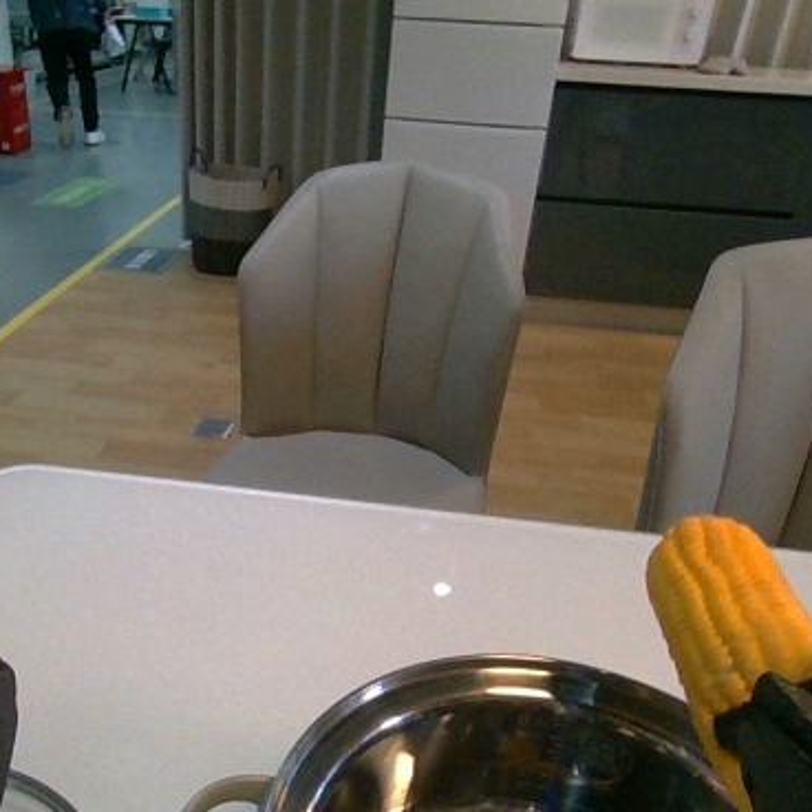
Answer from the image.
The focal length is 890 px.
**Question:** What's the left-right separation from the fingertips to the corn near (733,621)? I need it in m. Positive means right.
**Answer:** 0.136

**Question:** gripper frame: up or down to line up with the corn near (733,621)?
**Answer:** down

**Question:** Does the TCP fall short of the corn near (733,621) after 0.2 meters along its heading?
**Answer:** No.

